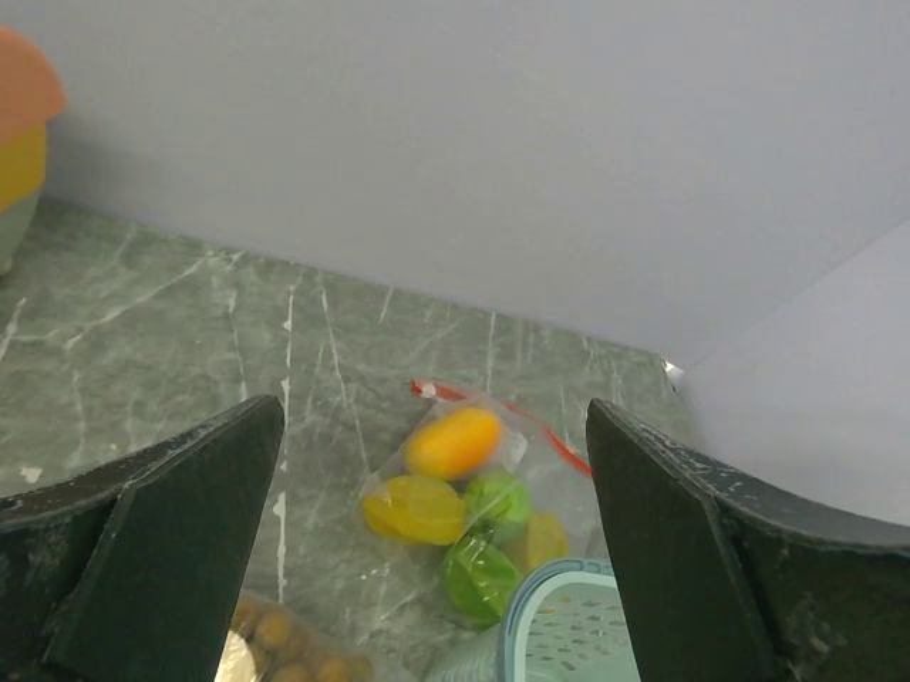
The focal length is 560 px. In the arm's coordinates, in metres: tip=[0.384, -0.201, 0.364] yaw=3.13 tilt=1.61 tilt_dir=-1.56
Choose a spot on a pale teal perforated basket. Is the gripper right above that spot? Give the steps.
Pale teal perforated basket: pixel (560, 632)
Spot straight below the gripper: (201, 673)
Offset right in the image ≈ 0.238 m
Offset up in the image ≈ 0.038 m
Image right, in the arm's axes = (cos(yaw), sin(yaw)) = (cos(3.13), sin(3.13)) = (-1.000, 0.012)
Image up, in the arm's axes = (-sin(yaw), cos(yaw)) = (-0.012, -1.000)
Move = offset right × image right + offset up × image up = 0.238 × (-1.000, 0.012) + 0.038 × (-0.012, -1.000) = (-0.238, -0.035) m
New position = tip + move = (0.384, -0.201) + (-0.238, -0.035) = (0.146, -0.236) m
Length of the move = √((-0.238)² + (-0.035)²) = 0.241 m
Lined up (within 0.02 m)? 0.241 ≥ 0.02, so no
